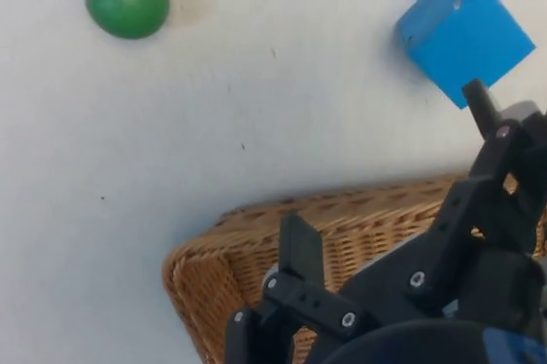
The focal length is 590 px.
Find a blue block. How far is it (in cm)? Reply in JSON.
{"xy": [463, 41], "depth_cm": 30.5}
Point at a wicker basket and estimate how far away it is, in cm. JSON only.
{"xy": [212, 274], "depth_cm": 44.0}
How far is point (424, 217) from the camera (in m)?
0.36
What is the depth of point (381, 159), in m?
0.41
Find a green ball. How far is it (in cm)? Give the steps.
Location: (127, 18)
Edges: (94, 19), (164, 19)
Size in the image = 164 - 94 = 70 px
Physical size ≈ 3.6 cm
Depth = focal length · physical size / size in the image = 590 · 3.6 / 70 = 30.3 cm
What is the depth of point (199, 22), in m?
0.35
